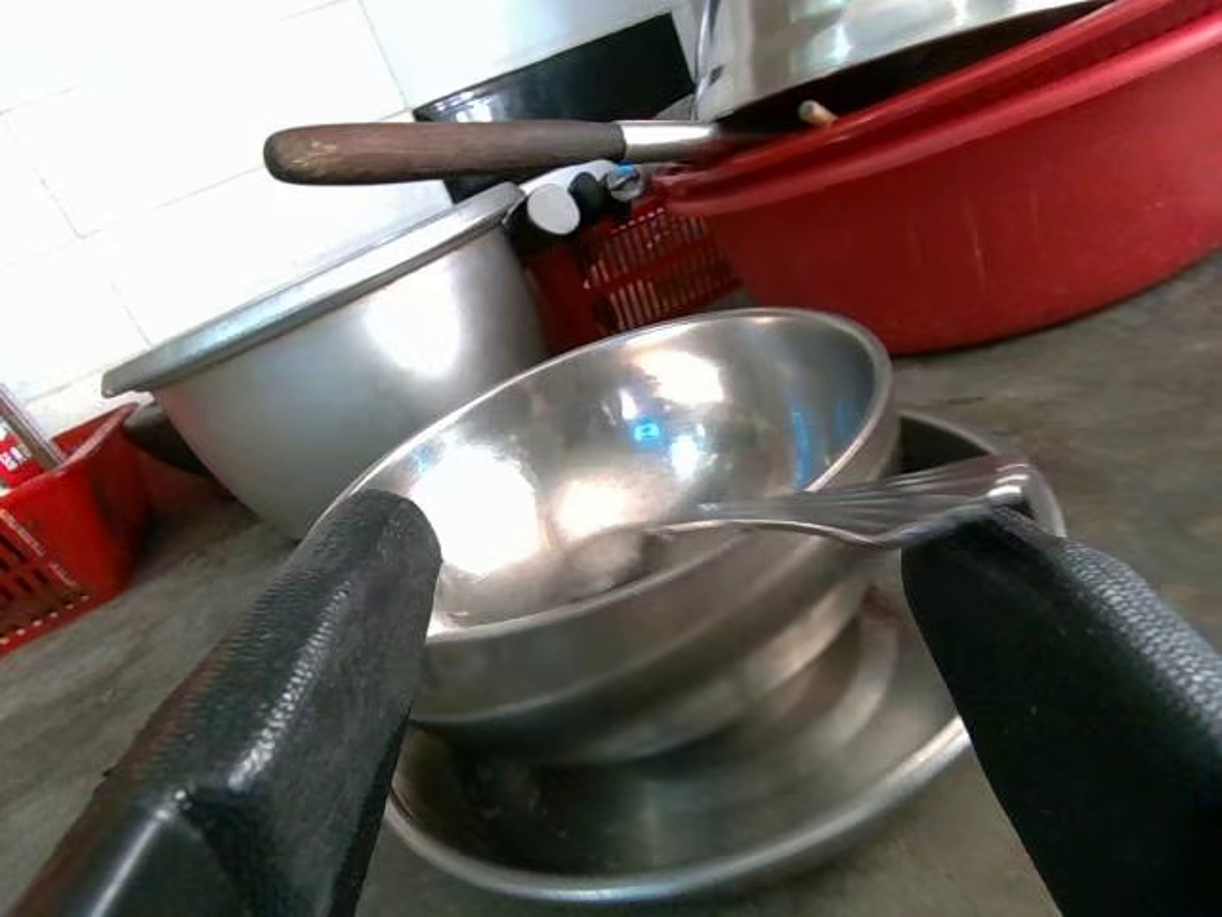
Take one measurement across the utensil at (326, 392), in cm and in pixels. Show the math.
Physical span ≈ 18.6 cm
Endpoints: (199, 455), (532, 293)
Span in pixels = sqrt((532 - 199)^2 + (455 - 293)^2) = 370 px
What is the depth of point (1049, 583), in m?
0.072
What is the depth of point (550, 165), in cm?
26.4
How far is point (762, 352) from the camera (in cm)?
20.8
